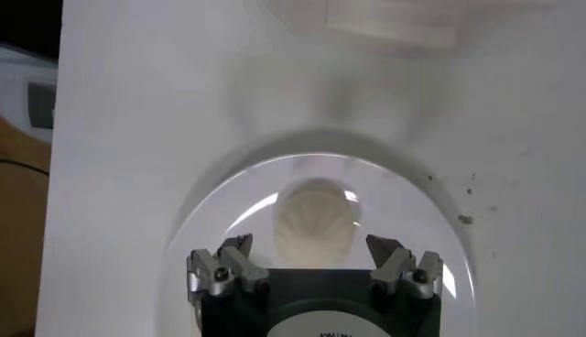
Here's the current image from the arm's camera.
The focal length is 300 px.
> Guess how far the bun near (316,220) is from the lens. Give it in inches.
12.1 inches
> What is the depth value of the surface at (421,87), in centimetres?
31.4 centimetres
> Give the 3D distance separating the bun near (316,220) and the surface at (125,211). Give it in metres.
0.203 metres
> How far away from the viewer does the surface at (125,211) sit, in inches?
12.5 inches
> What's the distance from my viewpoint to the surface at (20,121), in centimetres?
85.2 centimetres
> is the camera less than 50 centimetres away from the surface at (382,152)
yep
